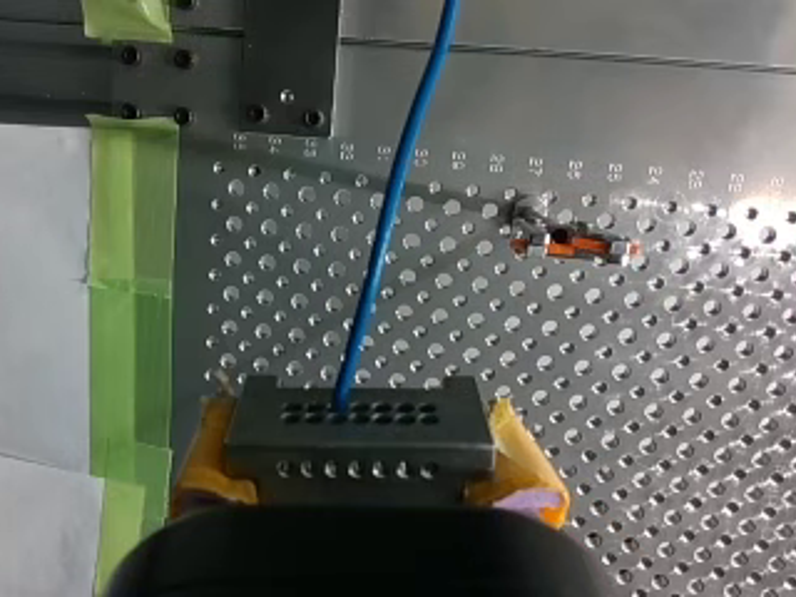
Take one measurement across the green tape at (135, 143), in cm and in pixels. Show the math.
Actual size ≈ 4.9 cm
Opposite edges: (90, 351), (170, 351)
Size in pixels = 170 − 90 = 80 px
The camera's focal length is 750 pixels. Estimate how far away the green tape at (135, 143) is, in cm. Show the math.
Distance from the camera = focal length × actual size ÷ size in pixels = 750 × 4.9 ÷ 80 = 45.9 cm
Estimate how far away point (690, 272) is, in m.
0.394
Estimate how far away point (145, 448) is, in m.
0.457
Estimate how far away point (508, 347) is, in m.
0.414
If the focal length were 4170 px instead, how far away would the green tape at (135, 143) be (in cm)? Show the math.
Distance from the camera = focal length × actual size ÷ size in pixels = 4170 × 4.9 ÷ 80 = 255.4 cm
